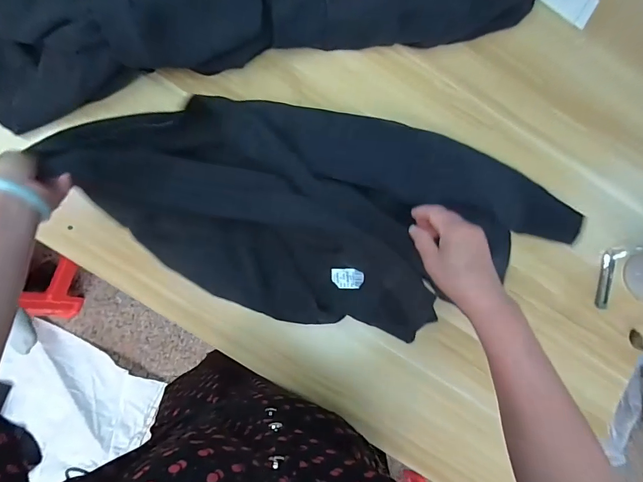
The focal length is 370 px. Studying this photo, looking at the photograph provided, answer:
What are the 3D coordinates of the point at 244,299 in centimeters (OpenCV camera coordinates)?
(-11.6, 8.8, 55.4)

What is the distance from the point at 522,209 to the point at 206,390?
0.57 meters

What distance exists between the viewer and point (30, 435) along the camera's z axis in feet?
3.68

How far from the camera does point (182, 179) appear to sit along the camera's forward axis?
20.84 inches

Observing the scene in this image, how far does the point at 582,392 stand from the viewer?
2.038 ft

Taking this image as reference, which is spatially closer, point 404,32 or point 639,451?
point 404,32

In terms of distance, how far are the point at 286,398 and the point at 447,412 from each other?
0.29 meters

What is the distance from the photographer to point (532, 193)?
612mm

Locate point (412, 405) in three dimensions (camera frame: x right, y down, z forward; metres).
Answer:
(0.149, 0.271, 0.608)

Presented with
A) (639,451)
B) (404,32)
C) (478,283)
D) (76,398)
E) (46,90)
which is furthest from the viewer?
(639,451)

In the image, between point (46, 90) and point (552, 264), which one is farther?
point (552, 264)

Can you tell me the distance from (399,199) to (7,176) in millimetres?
477

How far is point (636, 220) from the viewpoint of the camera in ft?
2.13

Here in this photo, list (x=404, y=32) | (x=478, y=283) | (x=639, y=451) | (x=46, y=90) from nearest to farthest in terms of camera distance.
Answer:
1. (x=478, y=283)
2. (x=46, y=90)
3. (x=404, y=32)
4. (x=639, y=451)

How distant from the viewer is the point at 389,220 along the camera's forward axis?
539mm

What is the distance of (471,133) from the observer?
0.62 metres

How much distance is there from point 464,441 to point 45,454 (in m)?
1.23

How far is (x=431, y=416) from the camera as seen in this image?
1.962 feet

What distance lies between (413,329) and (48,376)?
1184mm

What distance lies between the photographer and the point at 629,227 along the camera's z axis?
655 millimetres

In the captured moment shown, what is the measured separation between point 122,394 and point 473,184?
121.4cm

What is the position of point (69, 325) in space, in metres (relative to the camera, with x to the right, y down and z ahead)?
(-0.805, 0.270, 1.181)
